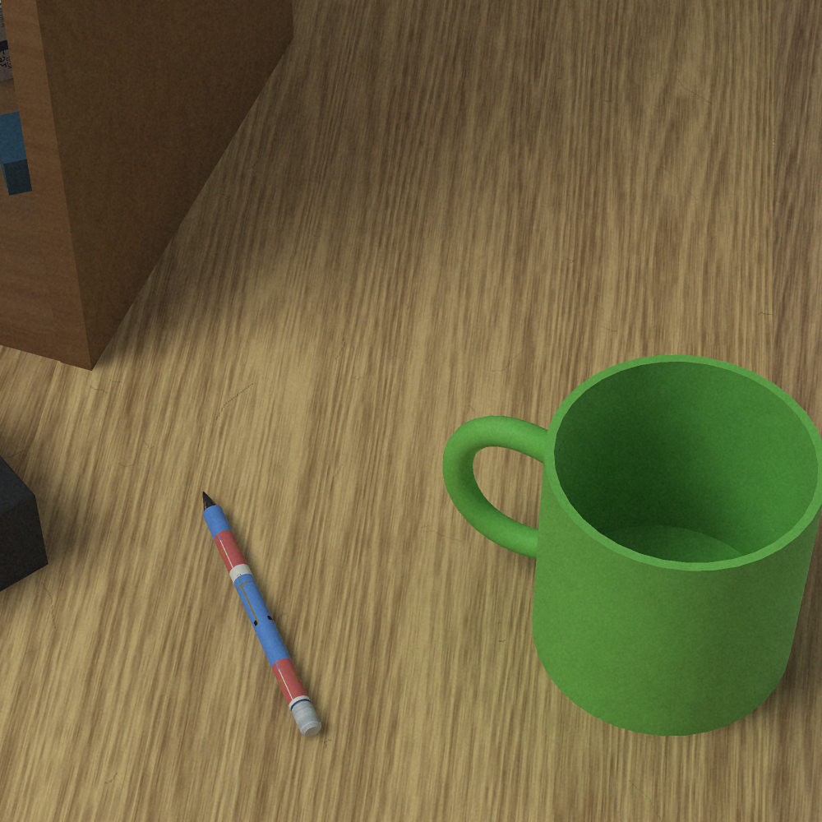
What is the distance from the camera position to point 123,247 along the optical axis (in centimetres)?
83.5

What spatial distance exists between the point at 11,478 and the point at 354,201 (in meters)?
0.209

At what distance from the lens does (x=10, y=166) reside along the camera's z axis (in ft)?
2.851

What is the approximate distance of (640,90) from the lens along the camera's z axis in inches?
37.03

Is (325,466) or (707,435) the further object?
(325,466)

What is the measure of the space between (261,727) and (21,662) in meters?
0.084

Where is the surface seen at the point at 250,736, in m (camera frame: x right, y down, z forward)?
(-0.052, 0.104, 0.732)

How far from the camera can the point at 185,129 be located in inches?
34.07

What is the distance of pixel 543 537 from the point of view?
71.1 centimetres

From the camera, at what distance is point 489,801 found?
2.349ft

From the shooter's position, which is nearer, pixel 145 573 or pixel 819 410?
pixel 145 573

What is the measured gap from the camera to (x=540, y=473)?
2.639 ft

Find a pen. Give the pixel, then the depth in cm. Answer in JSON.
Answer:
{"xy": [260, 619], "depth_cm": 75.4}

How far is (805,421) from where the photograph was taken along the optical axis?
2.314 ft

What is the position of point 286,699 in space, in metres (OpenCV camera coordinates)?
(-0.040, 0.093, 0.736)

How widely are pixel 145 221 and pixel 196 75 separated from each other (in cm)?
6.0

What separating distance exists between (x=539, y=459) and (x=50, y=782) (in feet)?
0.607

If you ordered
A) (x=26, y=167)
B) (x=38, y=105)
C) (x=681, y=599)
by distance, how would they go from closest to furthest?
(x=681, y=599)
(x=38, y=105)
(x=26, y=167)
